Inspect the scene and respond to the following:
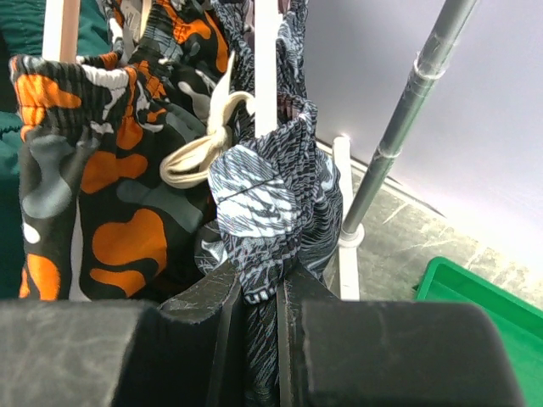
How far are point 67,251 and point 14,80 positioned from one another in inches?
2.59

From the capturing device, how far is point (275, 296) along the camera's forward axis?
0.081 m

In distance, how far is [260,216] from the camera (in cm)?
9.4

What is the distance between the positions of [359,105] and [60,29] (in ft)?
1.554

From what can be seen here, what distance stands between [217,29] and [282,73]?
0.206 m

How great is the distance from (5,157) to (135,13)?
0.133 meters

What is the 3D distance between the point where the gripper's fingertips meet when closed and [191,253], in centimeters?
6.1

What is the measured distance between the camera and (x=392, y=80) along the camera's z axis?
47.1 centimetres

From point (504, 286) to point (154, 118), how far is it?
61.0 centimetres

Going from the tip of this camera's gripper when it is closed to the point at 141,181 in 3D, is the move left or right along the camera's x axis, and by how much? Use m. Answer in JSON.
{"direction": "left", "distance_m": 0.067}

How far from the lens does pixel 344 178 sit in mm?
602

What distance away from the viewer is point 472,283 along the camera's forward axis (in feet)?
1.640

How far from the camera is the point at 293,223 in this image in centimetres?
9.6

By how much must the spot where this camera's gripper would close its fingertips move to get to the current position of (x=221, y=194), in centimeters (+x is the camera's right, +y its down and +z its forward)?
(-1.1, -2.0, -5.5)

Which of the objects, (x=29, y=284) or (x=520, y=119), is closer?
(x=29, y=284)

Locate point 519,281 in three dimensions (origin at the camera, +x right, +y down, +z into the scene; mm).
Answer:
(411, 135, 560)

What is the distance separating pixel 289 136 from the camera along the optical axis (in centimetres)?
10.2

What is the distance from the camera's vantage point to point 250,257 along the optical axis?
0.094m

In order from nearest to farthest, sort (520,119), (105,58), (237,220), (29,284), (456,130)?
(237,220)
(29,284)
(105,58)
(520,119)
(456,130)

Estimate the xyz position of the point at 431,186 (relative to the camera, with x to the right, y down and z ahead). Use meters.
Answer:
(0.269, -0.027, 0.582)

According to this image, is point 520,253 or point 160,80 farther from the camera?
point 520,253

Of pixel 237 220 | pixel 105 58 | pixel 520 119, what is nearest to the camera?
pixel 237 220

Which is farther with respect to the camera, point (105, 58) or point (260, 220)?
point (105, 58)

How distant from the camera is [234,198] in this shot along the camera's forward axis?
0.308 feet

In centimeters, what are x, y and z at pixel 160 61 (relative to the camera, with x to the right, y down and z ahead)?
(-8.6, -10.2, 24.1)

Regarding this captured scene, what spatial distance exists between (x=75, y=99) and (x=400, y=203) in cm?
57.1

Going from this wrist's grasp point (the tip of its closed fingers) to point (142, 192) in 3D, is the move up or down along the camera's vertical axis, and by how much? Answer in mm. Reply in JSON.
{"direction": "up", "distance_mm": 23}
